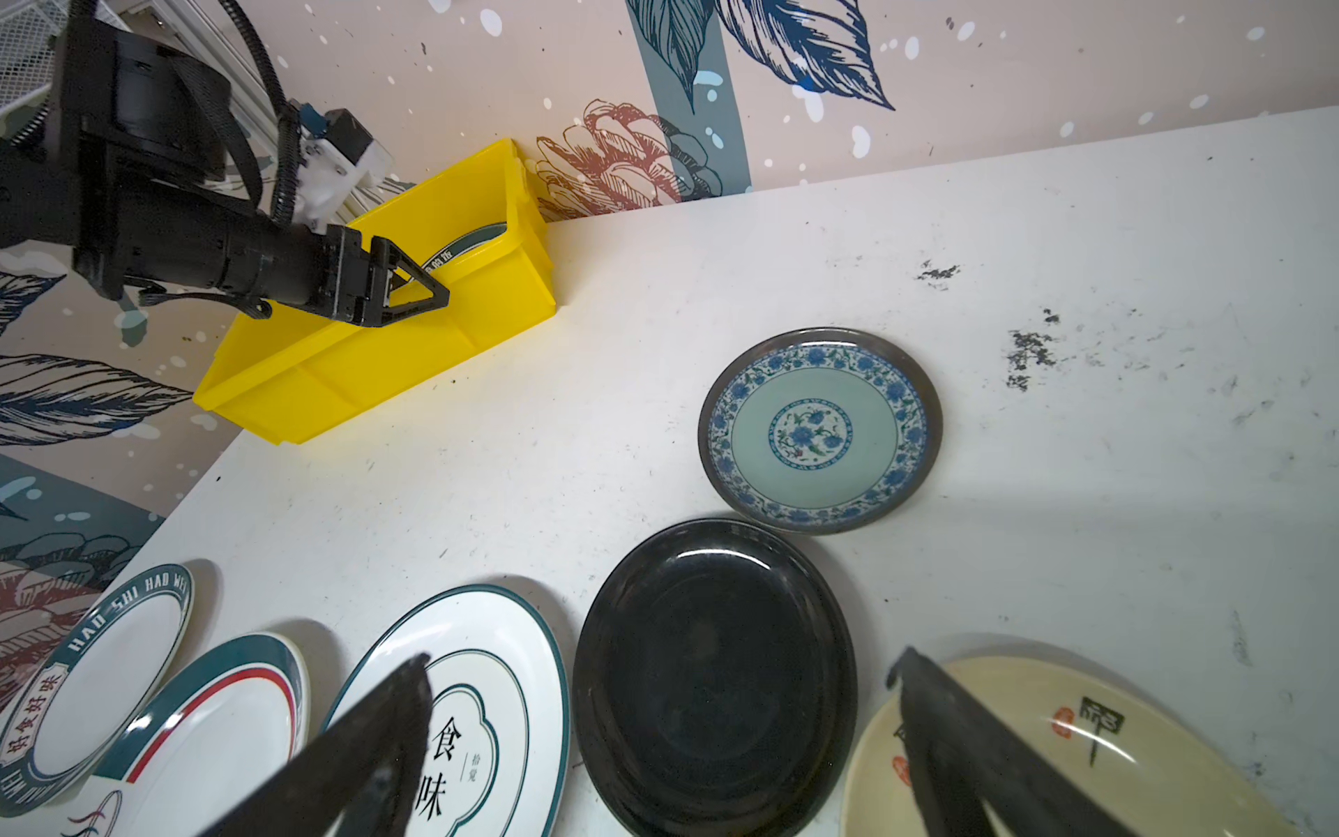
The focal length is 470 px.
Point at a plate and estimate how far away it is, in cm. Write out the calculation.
Pixel: (713, 675)
Edge pixels: (574, 678), (855, 676)
Size in the image = √((855 - 574)² + (678 - 676)²) = 281 px
Real size ≈ 14.9 cm
Depth = focal length · real size / size in the image = 470 · 14.9 / 281 = 24.9 cm
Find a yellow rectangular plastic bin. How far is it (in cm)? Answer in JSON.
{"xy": [300, 370], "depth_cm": 45.7}
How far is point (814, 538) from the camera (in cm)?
28.0
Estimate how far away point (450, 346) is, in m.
0.491
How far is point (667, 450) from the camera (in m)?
0.354
